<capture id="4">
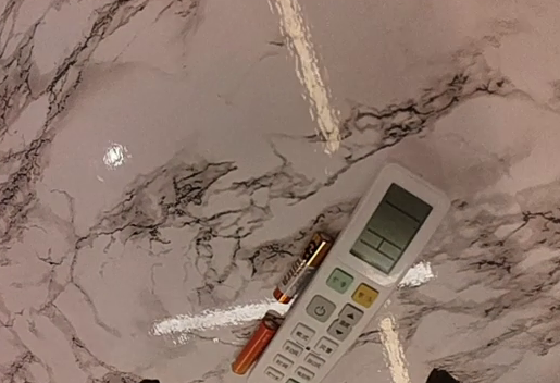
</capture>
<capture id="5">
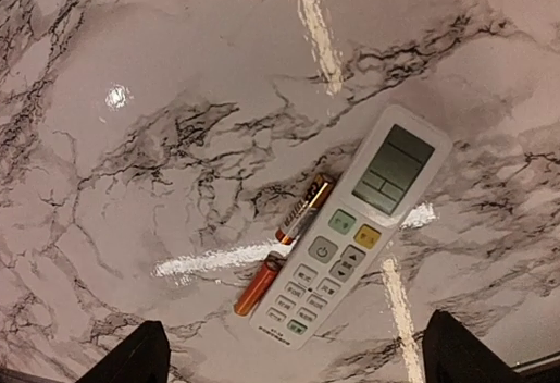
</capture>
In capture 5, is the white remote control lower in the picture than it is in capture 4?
no
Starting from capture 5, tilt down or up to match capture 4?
up
